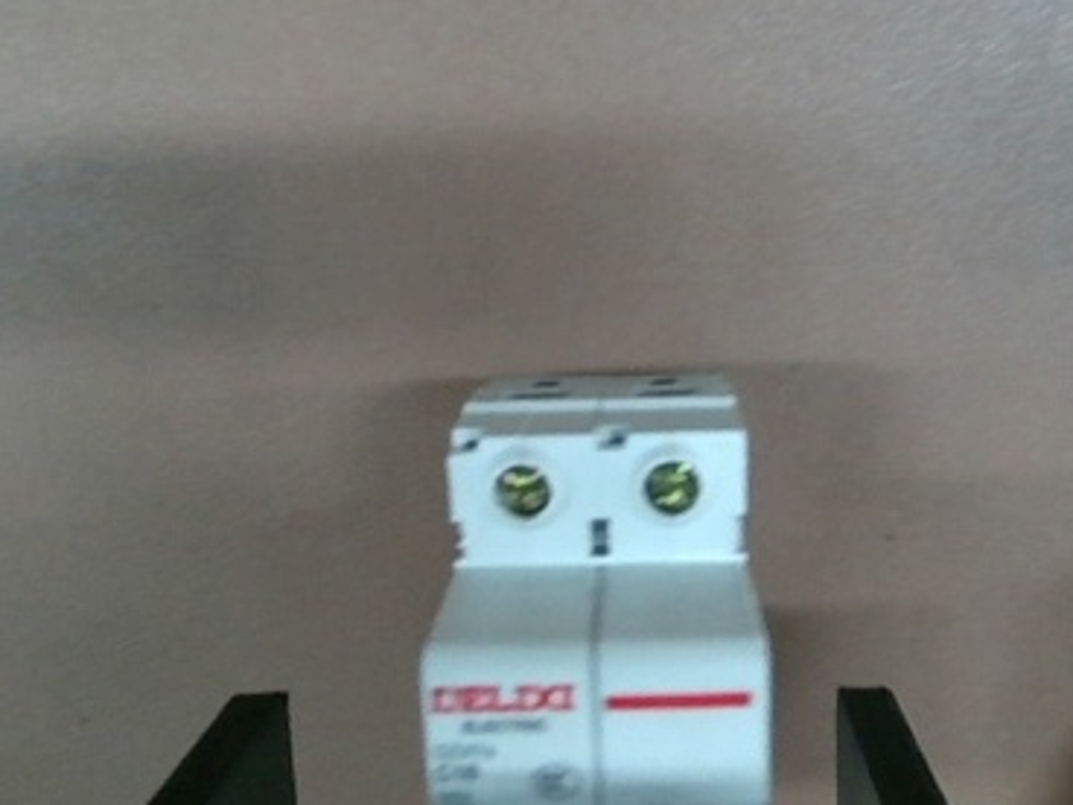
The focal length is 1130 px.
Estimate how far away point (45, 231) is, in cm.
17.0
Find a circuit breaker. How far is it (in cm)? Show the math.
Pixel: (593, 663)
Edge pixels: (424, 694), (768, 694)
Apparent span = 768 - 424 = 344 px
Actual span: about 3.6 cm
Depth = focal length * actual span / apparent span = 1130 * 3.6 / 344 = 11.8 cm
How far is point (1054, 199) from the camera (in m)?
0.169
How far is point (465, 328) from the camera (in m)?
0.173
